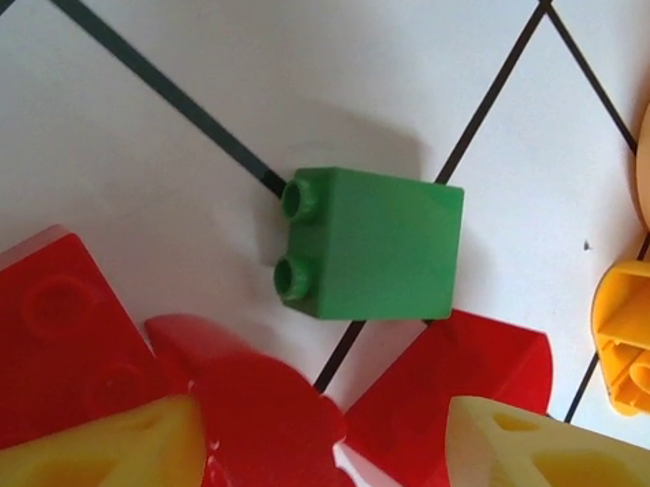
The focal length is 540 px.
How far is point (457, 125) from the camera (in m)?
0.15
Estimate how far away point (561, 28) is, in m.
0.17
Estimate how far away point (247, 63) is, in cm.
11.4
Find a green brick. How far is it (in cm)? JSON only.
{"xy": [371, 255], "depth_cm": 11.6}
